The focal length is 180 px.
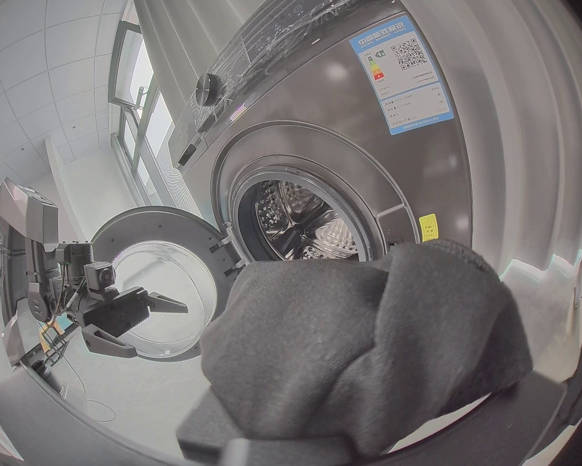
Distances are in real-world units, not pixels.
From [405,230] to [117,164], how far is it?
438.9 cm

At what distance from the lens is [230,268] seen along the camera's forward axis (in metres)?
0.461

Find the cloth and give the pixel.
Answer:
(359, 336)

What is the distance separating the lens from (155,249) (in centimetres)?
36.8

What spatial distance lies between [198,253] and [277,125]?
35.2 cm

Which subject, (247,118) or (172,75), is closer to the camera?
(247,118)

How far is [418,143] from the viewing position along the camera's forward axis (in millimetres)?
150

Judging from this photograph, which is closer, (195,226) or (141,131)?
(195,226)

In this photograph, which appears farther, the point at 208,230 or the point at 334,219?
the point at 334,219

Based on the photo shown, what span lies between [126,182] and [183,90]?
316.5 centimetres

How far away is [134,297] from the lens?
188mm

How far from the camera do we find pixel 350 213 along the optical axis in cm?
24.2

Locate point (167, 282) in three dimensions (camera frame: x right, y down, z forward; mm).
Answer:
(-303, 125, 381)

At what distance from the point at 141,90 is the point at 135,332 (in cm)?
236.4

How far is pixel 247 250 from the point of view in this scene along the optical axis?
1.488 feet

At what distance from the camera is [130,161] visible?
2584 mm

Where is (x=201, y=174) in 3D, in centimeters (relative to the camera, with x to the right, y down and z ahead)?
(-21.3, -14.2, 39.2)

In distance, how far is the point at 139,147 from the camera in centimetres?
193.4
